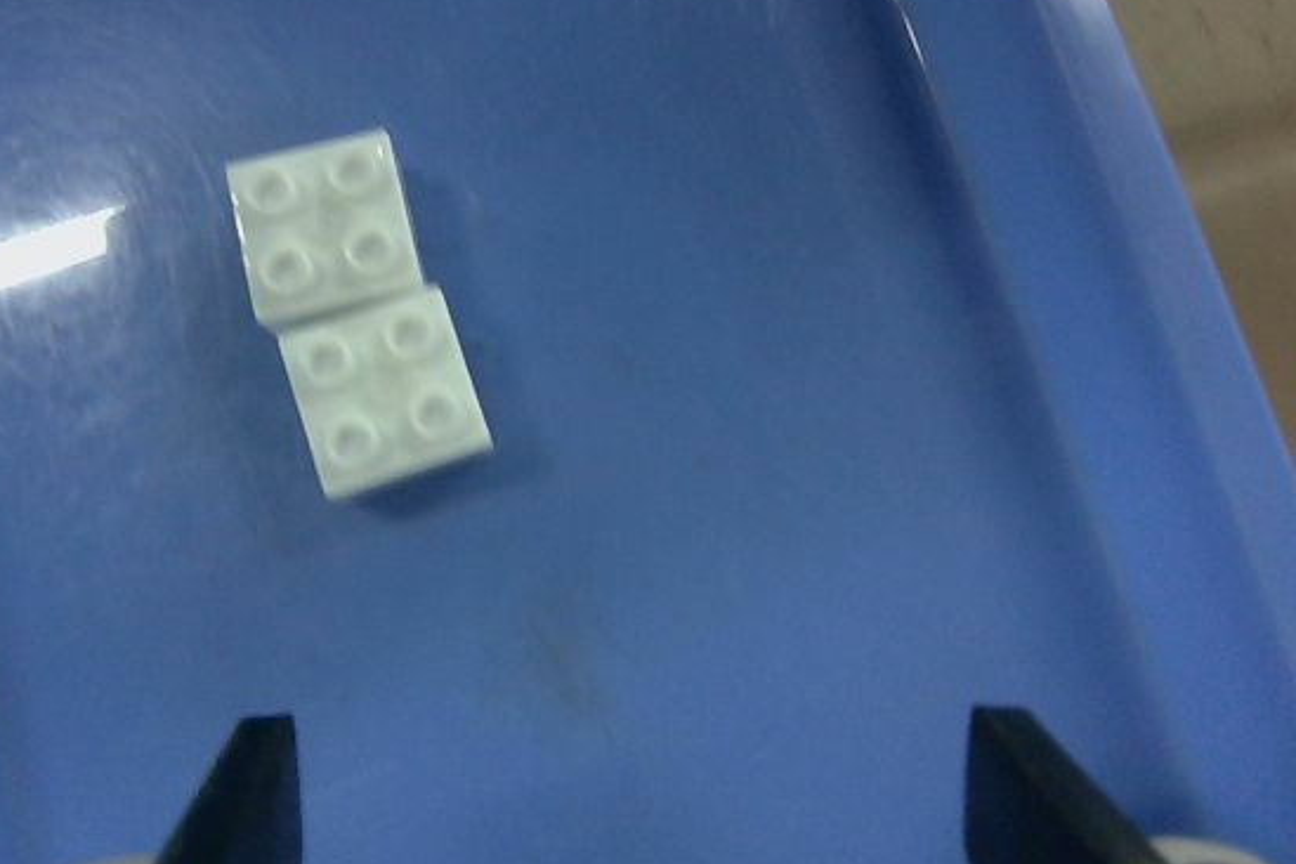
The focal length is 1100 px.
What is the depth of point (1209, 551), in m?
0.198
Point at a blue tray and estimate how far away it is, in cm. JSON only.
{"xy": [879, 414], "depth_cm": 22.5}
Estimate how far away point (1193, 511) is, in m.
0.200
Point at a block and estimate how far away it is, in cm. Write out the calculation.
Position in the image: (381, 378)
Edges: (303, 419), (466, 366)
Size in pixels = sqrt((466 - 303)^2 + (419 - 366)^2) = 171 px
Physical size ≈ 3.2 cm
Distance from the camera = focal length * physical size / size in pixels = 1100 * 3.2 / 171 = 20.6 cm
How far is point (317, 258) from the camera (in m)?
0.210
